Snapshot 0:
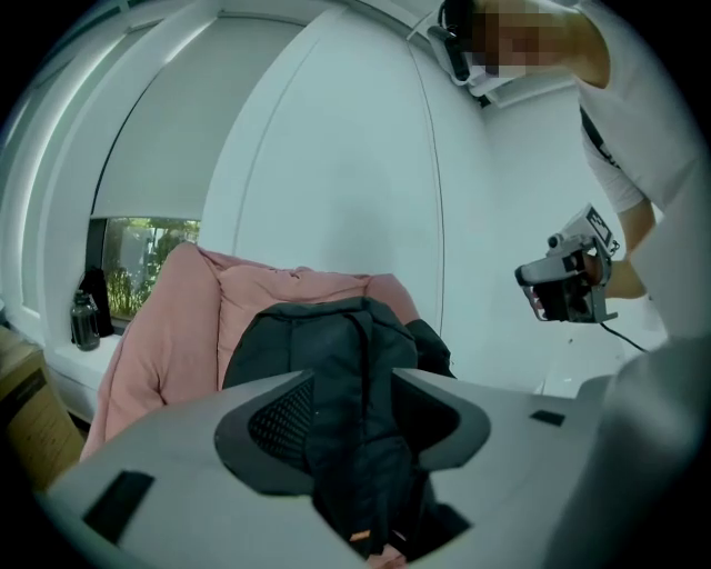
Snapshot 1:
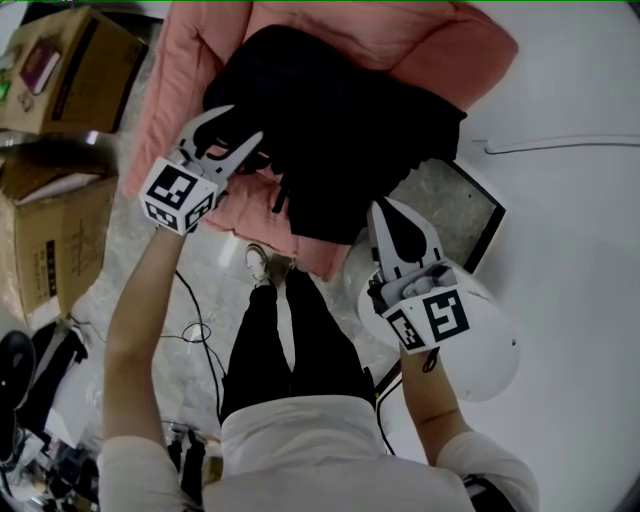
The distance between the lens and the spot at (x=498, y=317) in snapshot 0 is 98.0 cm.
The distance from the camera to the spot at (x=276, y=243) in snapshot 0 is 42.7 cm.
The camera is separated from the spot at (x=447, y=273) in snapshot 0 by 72.1 cm.
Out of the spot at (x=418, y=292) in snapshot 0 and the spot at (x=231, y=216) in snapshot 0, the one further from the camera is the spot at (x=418, y=292) in snapshot 0.
